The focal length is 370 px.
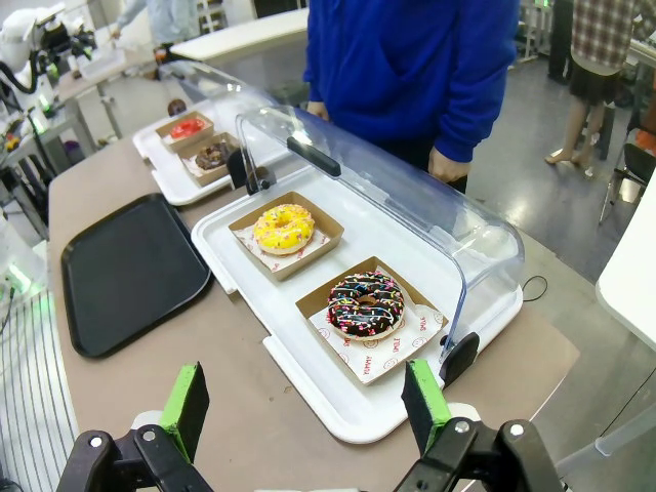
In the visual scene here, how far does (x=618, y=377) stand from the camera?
105.0 cm

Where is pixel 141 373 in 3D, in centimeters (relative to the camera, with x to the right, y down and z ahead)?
(-25.4, 16.3, 44.2)

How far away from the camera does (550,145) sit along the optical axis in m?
2.166

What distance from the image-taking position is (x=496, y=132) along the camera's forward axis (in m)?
2.311

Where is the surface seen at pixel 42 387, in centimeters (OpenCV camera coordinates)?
(-57.6, 27.0, 55.0)

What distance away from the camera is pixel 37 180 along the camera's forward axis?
160.2 cm

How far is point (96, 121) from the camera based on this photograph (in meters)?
3.042

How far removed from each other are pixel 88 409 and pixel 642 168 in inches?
88.42

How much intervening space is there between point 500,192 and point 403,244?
1593 mm

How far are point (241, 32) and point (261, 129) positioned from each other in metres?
1.497

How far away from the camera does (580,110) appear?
5.737ft

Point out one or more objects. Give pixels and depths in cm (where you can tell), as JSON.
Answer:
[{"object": "desk", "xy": [236, 411], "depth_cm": 40.0}, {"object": "black tray", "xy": [128, 271], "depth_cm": 57.8}, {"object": "white display tray", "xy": [328, 395], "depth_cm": 39.9}, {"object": "raised clear lid", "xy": [409, 195]}]

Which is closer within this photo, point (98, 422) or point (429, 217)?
point (429, 217)

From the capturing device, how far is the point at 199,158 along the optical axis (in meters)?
0.753

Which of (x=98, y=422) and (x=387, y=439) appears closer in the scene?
(x=387, y=439)

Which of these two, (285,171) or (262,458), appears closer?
(262,458)

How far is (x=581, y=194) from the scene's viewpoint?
5.899 ft

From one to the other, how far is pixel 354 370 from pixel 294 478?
13.9cm
